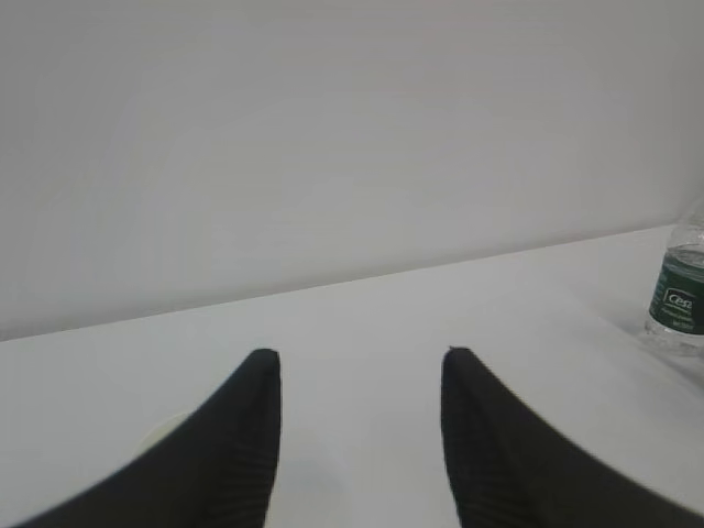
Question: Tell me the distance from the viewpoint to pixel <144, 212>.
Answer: 51.9cm or so.

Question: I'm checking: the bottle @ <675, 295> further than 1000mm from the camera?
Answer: no

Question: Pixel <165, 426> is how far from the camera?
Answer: It's roughly 29.0cm from the lens.

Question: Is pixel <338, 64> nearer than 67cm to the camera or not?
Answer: yes

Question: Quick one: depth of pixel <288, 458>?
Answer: About 37.2cm from the camera.

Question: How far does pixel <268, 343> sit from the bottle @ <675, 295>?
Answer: My estimate is 36.0cm.

